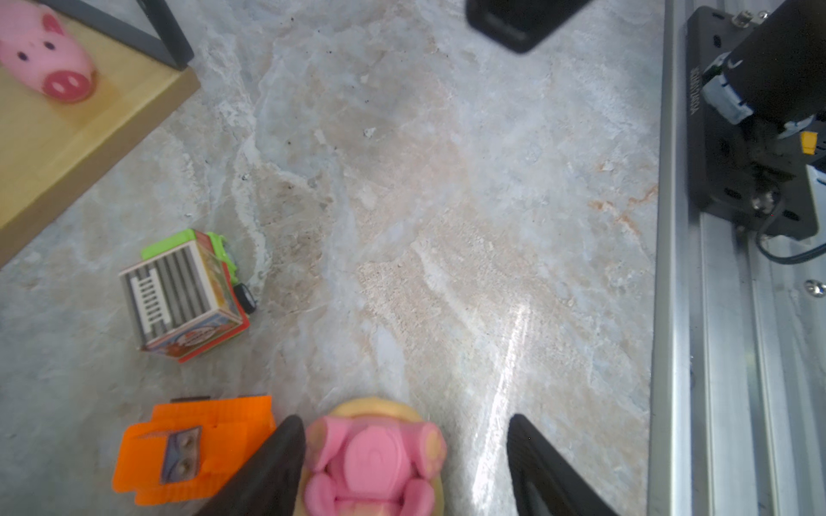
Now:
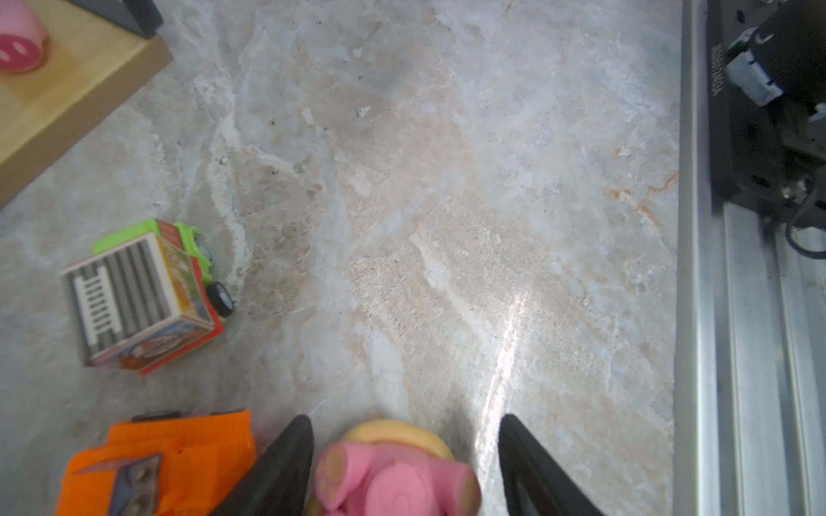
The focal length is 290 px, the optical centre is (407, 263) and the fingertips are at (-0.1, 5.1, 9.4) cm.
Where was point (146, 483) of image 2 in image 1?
[190, 450]
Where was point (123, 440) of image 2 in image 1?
[166, 416]
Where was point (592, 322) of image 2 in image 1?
[575, 321]
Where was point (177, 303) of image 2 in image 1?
[215, 299]
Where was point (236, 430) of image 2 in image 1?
[260, 411]
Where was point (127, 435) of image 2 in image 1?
[169, 413]
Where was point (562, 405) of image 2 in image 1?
[548, 395]
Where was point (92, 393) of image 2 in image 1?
[134, 380]
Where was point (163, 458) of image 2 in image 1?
[202, 430]
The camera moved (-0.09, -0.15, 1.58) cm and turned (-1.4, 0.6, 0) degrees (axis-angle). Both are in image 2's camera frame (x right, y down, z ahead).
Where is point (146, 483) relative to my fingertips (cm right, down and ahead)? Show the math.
Match in image 1: (190, 450)
Lens distortion: small
Corrected for the turn = (190, 450) rotated by (1.4, -0.6, 0) degrees = (189, 442)
Disparity in x = 189 - 146 = 43 px
Pixels from centre = 189 - 407 = -218 px
Depth = (focal length × move right - pixels from centre × move ahead) / disparity = (290 × (-0.09) - (-218) × 1.58) / 43 = (-26.1 - (-344.44)) / 43 = 318.34 / 43 = 7.4 cm
Right of the camera ≈ -6.7 cm
Down from the camera ≈ 5.3 cm
Offset = (right, down, depth) - fingertips = (-6.7, 5.3, 7.4) - (-0.1, 5.1, 9.4) = (-6.6, 0.2, -2.0) cm
Would closing now pinch that exact spot? no
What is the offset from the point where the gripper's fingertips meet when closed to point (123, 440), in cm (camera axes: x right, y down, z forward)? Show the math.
Match in image 1: (166, 416)
Lens distortion: small
Corrected for the turn = (166, 416) rotated by (1.4, -0.6, 0) degrees = (164, 408)
Disparity in x = 164 - 123 = 41 px
Pixels from centre = 164 - 407 = -243 px
Depth = (focal length × move right - pixels from centre × move ahead) / disparity = (290 × (-0.09) - (-243) × 1.58) / 41 = (-26.1 - (-383.94)) / 41 = 357.84 / 41 = 8.7 cm
Right of the camera ≈ -8.6 cm
Down from the camera ≈ 5.0 cm
Offset = (right, down, depth) - fingertips = (-8.6, 5.0, 8.7) - (-0.1, 5.1, 9.4) = (-8.5, -0.1, -0.7) cm
Would closing now pinch that exact spot? no
